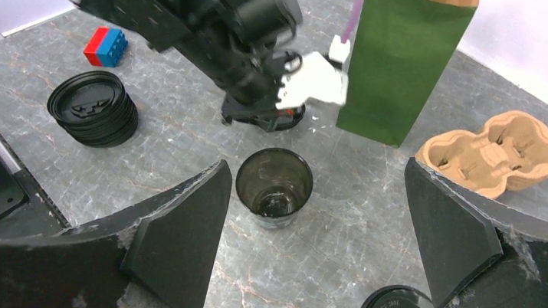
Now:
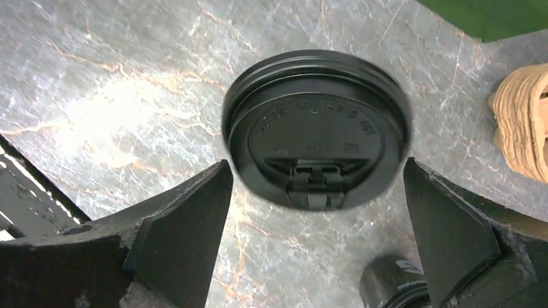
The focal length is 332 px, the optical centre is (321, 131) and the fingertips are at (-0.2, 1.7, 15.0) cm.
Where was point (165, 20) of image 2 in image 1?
[197, 160]
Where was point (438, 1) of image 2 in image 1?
[360, 126]
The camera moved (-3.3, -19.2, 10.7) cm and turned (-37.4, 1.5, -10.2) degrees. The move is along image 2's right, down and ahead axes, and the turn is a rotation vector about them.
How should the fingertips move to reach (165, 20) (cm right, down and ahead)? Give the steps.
Same point in image 1: (197, 160)
Lens distortion: small
With the camera's turn undone = (197, 160) rotated by (37.4, -1.5, 10.2) degrees = (178, -111)
Parallax in y = -111 − 20 = -131 px
Pixels from centre = -111 − 131 = -242 px
Depth = (focal length × move down − pixels from centre × move ahead) ÷ parallax = (332 × (-19.2) − (-242) × 10.7) ÷ (-131) = (-6374.4 − (-2589.4)) ÷ (-131) = -3785 ÷ (-131) = 28.9 cm
Right of the camera ≈ -13.7 cm
Down from the camera ≈ -9.8 cm
From the fingertips = (right, down, depth) − fingertips = (-13.7, -9.8, 28.9) − (-0.2, 1.7, 15.0) = (-13.5, -11.5, 13.9) cm
Between the fingers? no
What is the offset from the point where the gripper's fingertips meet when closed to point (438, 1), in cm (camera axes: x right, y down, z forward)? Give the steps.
Same point in image 1: (360, 126)
Lens distortion: small
With the camera's turn undone = (360, 126) rotated by (37.4, -1.5, 10.2) degrees = (384, -119)
Parallax in y = -119 − 1 = -120 px
Pixels from centre = -119 − 131 = -250 px
Depth = (focal length × move down − pixels from centre × move ahead) ÷ parallax = (332 × (-19.2) − (-250) × 10.7) ÷ (-120) = (-6374.4 − (-2675)) ÷ (-120) = -3699.4 ÷ (-120) = 30.8 cm
Right of the camera ≈ 11.0 cm
Down from the camera ≈ -12.2 cm
From the fingertips = (right, down, depth) − fingertips = (11.0, -12.2, 30.8) − (-0.2, 1.7, 15.0) = (11.2, -13.9, 15.8) cm
Between the fingers? no
